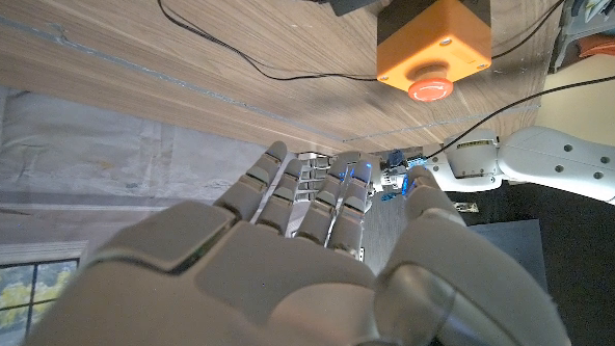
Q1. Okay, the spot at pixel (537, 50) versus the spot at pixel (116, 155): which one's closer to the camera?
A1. The spot at pixel (537, 50).

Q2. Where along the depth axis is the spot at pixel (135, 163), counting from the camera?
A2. Approx. 57 centimeters.

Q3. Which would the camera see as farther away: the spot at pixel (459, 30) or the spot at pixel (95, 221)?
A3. The spot at pixel (95, 221).

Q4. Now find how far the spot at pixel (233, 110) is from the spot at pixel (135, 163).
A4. Approx. 27 centimeters.

